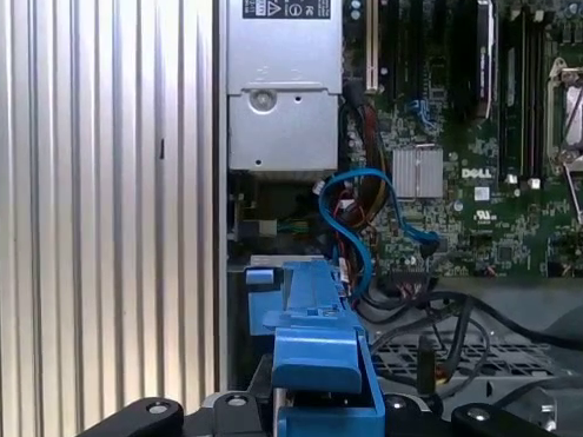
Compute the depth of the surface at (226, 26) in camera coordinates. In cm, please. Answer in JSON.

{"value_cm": 26.2}

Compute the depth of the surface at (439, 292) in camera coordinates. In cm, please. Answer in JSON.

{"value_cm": 42.5}

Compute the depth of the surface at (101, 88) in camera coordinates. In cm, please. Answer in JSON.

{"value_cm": 42.3}

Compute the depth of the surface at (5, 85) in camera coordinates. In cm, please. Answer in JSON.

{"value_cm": 41.8}

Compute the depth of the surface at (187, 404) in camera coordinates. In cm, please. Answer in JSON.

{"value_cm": 42.9}

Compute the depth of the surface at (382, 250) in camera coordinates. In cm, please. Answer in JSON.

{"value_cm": 41.6}

